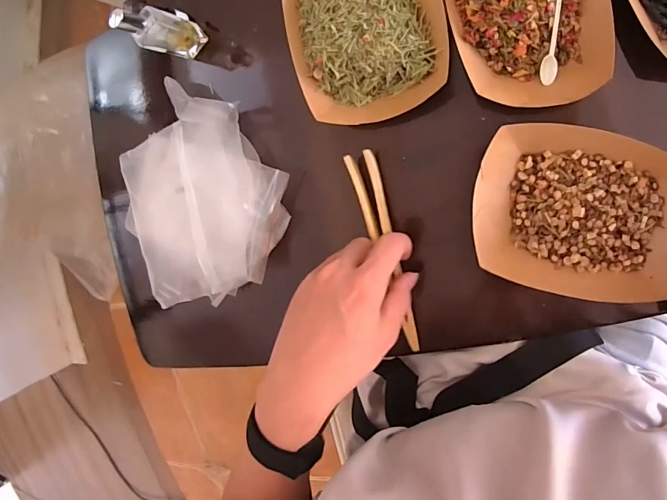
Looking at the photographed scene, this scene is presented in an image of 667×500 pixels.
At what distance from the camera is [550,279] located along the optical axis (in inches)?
12.05

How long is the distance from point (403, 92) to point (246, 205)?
6.14 inches

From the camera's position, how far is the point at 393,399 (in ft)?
1.305

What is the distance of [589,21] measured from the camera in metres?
0.268

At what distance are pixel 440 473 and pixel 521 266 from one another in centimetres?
16.2

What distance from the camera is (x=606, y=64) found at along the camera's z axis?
25.7cm

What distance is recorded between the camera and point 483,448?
0.255m

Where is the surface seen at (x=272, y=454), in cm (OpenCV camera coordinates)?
(-4.8, 14.4, 29.6)

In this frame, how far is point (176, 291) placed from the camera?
0.399 meters

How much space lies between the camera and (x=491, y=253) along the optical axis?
0.314m

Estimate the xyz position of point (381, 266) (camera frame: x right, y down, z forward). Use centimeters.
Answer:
(3.2, 1.1, 29.7)

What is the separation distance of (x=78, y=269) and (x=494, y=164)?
1448mm

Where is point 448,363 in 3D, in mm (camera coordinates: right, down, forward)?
(99, 100, 375)

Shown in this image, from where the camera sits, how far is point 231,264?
0.377 m

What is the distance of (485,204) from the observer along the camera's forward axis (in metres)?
0.316
